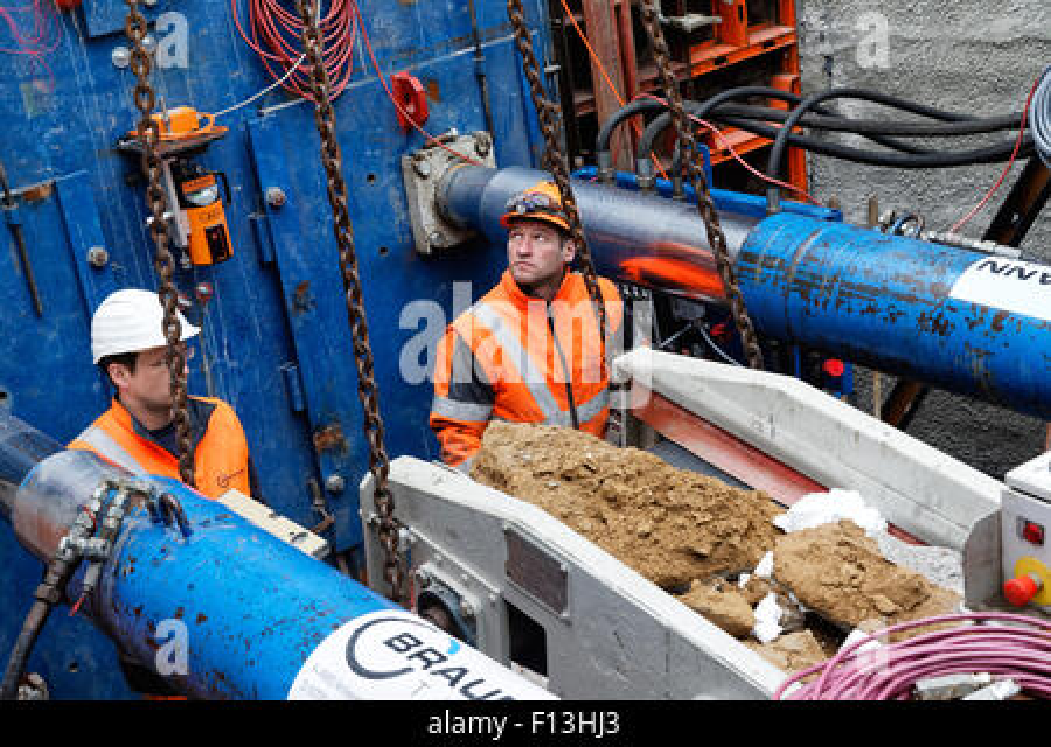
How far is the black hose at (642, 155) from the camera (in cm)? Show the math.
Edges: (642, 96), (642, 188)
True size ≈ 37.9 cm
Apparent size = 188 - 96 = 92 px
Focal length ≈ 1250 px
Depth = focal length * true size / apparent size = 1250 * 37.9 / 92 = 514.9 cm
